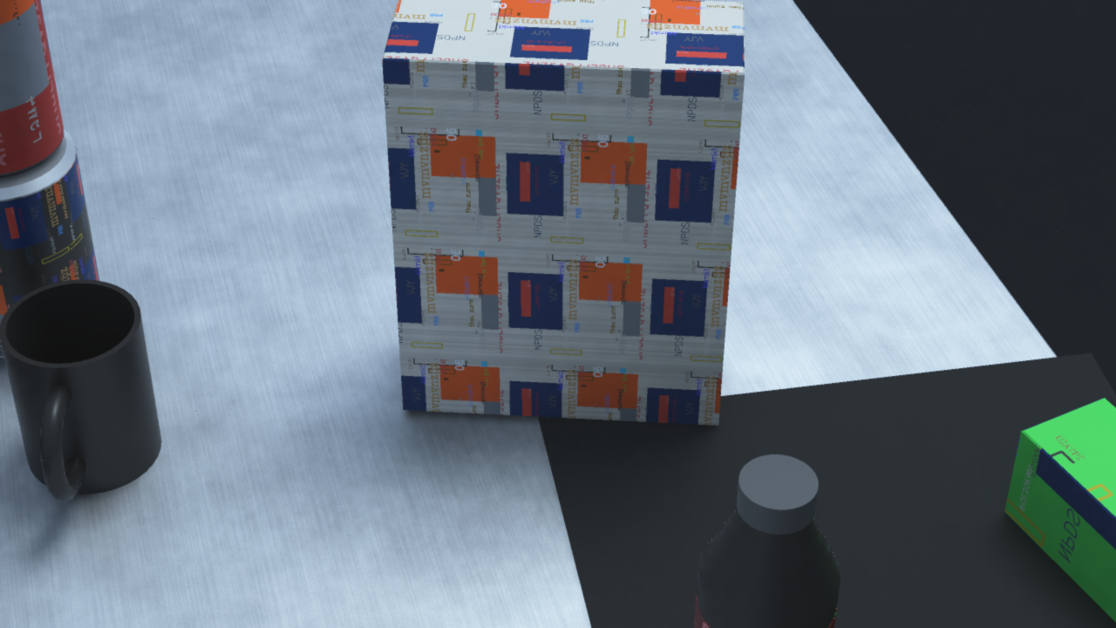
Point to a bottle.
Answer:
[770,555]

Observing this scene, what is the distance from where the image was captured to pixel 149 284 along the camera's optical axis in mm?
1100

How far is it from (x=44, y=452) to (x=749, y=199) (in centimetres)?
44.9

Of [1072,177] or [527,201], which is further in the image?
[1072,177]

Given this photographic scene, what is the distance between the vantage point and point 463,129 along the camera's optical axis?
907mm

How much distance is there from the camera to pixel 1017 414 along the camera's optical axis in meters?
1.018

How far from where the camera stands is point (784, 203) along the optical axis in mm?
1161

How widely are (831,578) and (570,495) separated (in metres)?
0.224

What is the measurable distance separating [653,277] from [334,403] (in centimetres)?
18.7

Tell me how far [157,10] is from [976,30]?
6.150 feet

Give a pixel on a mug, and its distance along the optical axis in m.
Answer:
[85,399], 0.935 m

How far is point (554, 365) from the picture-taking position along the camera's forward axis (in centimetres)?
99.2

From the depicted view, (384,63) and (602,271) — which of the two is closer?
(384,63)

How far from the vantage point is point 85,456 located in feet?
3.139

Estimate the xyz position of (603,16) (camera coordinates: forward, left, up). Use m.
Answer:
(0.915, -0.021, 0.136)

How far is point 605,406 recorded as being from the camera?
1.007 m

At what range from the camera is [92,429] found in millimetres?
948

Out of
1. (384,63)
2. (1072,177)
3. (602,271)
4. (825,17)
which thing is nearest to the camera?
(384,63)

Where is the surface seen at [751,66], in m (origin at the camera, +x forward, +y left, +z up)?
(1.277, -0.124, 0.158)
